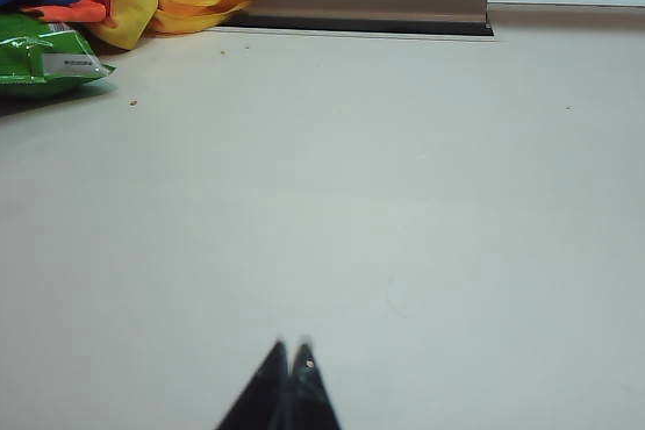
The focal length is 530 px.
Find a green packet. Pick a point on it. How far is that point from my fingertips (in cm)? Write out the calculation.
Where the fingertips would meet: at (290, 363), depth ≈ 9.5 cm
Green packet: at (19, 55), depth ≈ 46.7 cm
Ahead = object depth − fingertip depth = 46.7 − 9.5 = 37.2 cm
Right of the fingertips ≈ -27.5 cm
Down from the fingertips ≈ -12.4 cm
Straight-line distance = √(ahead² + right² + down²) = √(37.2² + (-27.5)² + (-12.4)²) = 47.9 cm
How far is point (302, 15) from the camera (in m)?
0.716
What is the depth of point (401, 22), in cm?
68.7
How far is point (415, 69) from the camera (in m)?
0.560
